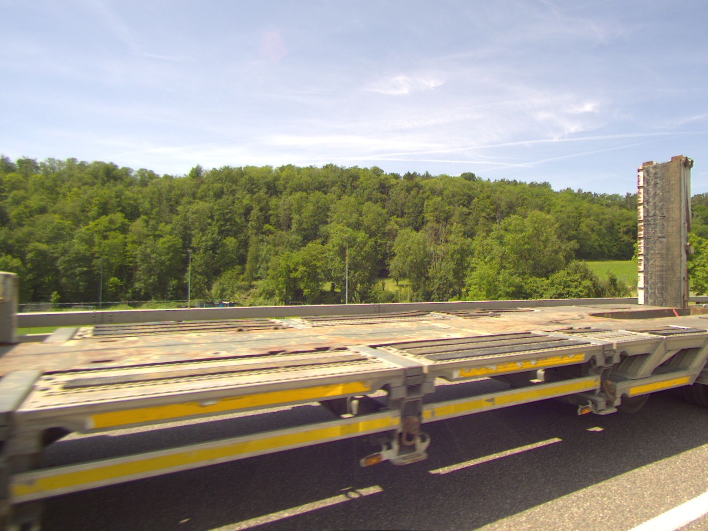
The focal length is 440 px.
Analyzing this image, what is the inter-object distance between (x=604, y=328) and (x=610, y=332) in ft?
0.88

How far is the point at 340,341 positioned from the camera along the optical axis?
127 inches

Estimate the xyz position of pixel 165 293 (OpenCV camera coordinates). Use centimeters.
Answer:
(-88, 13, 211)

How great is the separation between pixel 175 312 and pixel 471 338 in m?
2.58

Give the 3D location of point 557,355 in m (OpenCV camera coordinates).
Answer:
(1.50, 0.64, 3.11)

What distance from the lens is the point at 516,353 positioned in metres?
2.83

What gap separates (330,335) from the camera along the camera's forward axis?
352 centimetres

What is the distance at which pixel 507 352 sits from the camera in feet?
9.21

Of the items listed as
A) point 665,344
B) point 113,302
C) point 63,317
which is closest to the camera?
point 63,317

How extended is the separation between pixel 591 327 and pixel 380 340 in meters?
2.08

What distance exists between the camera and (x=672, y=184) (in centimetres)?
797

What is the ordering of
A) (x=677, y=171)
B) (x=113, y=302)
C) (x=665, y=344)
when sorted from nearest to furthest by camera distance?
(x=113, y=302)
(x=665, y=344)
(x=677, y=171)

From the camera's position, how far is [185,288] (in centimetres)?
211

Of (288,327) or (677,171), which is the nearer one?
(288,327)

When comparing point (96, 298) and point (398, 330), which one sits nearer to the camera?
point (96, 298)

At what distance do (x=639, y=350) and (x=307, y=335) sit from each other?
2.80 metres

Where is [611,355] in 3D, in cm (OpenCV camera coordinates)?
(207, 70, 336)

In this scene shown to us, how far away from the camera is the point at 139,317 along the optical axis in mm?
1934

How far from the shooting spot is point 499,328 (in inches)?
157

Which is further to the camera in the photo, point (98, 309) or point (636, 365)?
point (636, 365)

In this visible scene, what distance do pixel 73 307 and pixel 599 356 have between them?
11.8ft

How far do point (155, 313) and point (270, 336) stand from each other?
1.51 metres

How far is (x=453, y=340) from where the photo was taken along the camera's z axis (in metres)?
3.36
